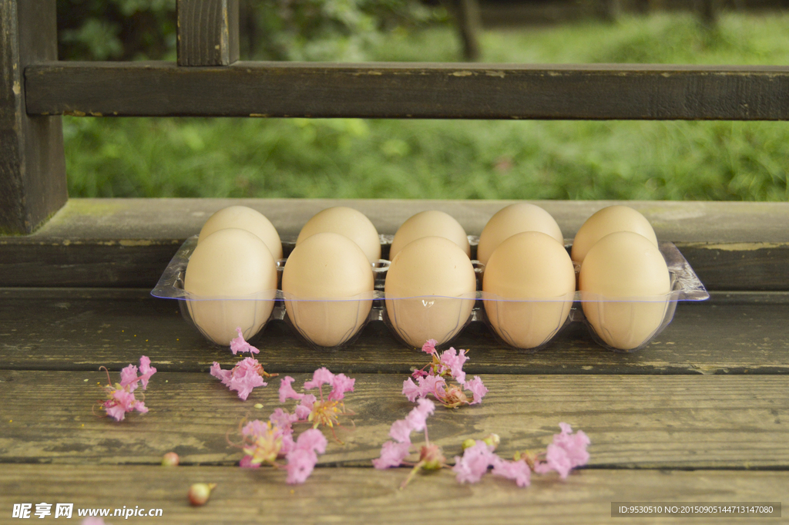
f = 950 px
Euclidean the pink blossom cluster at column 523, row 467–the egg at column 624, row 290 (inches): 5
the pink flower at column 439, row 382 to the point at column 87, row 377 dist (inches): 7
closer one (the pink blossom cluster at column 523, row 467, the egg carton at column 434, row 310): pink blossom cluster
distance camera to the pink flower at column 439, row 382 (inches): 18
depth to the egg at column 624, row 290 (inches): 18
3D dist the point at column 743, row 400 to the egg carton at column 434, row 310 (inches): 6
